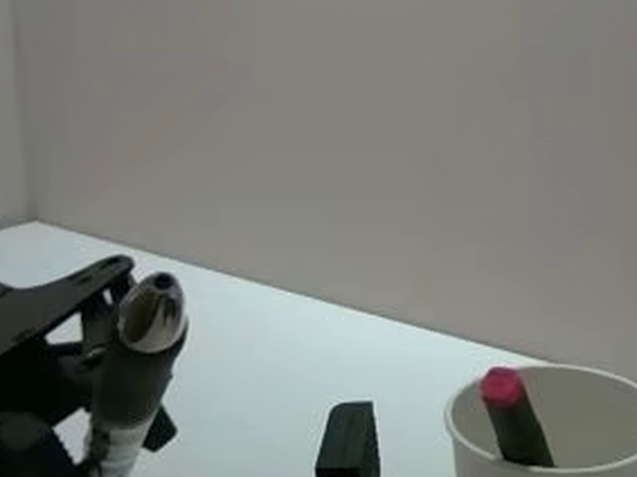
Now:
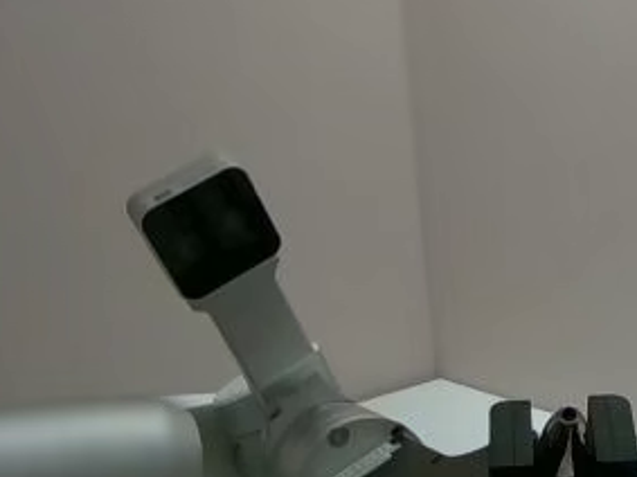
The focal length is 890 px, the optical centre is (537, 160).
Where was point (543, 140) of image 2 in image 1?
out of view
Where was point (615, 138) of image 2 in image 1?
out of view
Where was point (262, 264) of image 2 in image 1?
out of view
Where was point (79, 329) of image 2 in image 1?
out of view
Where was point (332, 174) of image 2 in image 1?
out of view
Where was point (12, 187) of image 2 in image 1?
out of view
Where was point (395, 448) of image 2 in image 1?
out of view
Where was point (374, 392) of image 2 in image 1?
out of view
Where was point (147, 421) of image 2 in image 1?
out of view
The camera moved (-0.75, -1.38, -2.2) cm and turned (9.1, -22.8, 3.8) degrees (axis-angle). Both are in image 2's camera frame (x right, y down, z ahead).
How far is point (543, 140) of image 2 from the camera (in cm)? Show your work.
Same point in image 1: out of view, so can't triangulate
Estimated depth ≈ 83.9 cm
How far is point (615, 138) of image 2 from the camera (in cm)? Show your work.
Same point in image 1: out of view, so can't triangulate
Estimated depth ≈ 77.1 cm
